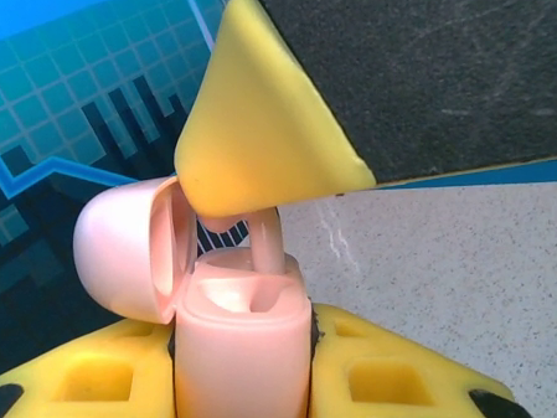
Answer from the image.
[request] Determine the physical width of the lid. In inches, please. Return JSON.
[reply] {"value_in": 0.8}
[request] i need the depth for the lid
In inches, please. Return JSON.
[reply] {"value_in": 3.0}
